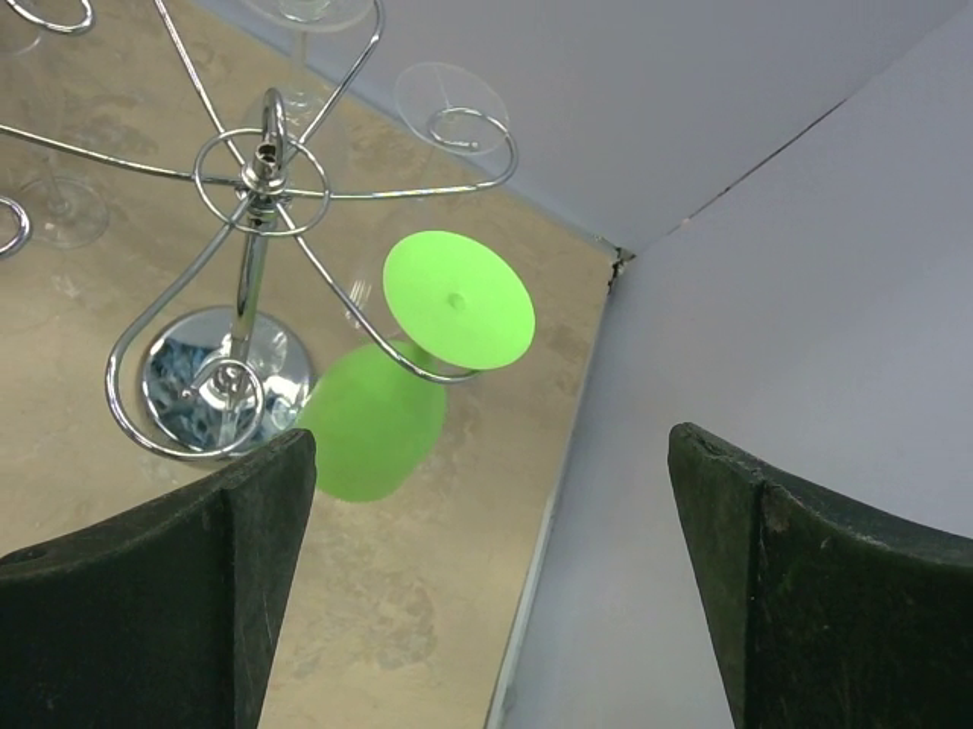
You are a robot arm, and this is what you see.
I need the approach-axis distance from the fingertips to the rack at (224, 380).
approximately 23.3 cm
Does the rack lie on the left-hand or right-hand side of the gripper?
left
